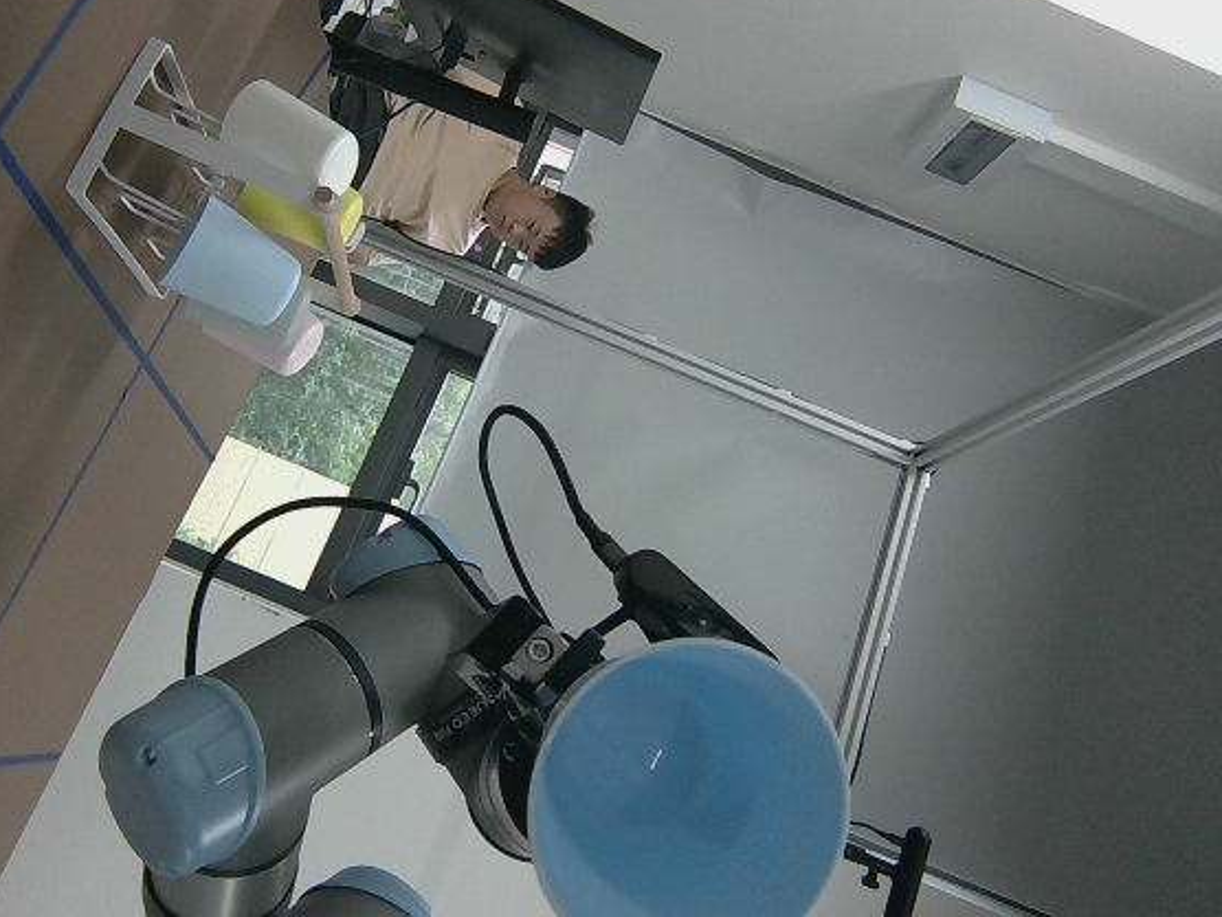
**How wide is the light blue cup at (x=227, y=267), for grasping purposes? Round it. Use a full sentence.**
The light blue cup at (x=227, y=267) measures 8 centimeters across.

